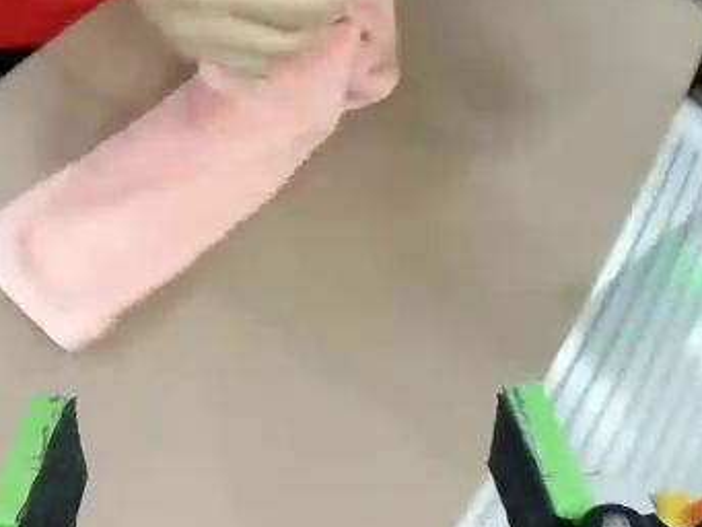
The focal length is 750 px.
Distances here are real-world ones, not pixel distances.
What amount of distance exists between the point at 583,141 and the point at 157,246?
1.603 feet

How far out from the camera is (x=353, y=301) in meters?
0.674

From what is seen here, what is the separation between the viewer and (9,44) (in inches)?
31.31

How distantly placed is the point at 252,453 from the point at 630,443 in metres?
0.479

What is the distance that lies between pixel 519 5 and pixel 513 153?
23.9 centimetres

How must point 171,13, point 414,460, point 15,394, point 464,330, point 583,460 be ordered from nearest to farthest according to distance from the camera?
point 171,13, point 15,394, point 414,460, point 464,330, point 583,460

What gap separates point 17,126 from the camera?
664 millimetres

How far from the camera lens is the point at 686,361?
896 millimetres

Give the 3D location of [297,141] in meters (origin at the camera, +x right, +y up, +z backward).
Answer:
(-0.050, 0.116, -0.699)

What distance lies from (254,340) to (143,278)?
0.110 meters

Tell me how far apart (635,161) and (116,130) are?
22.73 inches

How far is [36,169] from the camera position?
0.651 m

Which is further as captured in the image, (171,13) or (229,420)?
(229,420)

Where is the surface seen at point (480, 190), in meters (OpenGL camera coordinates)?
(0.133, 0.074, -0.757)

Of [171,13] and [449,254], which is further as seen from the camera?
[449,254]

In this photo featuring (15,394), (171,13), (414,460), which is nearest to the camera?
(171,13)

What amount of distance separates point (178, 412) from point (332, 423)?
0.424 feet

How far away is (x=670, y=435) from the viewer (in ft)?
2.786

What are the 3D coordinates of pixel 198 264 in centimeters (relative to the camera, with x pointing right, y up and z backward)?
(-13.5, -0.2, -65.6)

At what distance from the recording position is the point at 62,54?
0.709 m

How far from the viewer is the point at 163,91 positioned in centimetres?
72.0

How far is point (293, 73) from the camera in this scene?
685 millimetres

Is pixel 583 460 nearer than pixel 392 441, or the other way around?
pixel 392 441
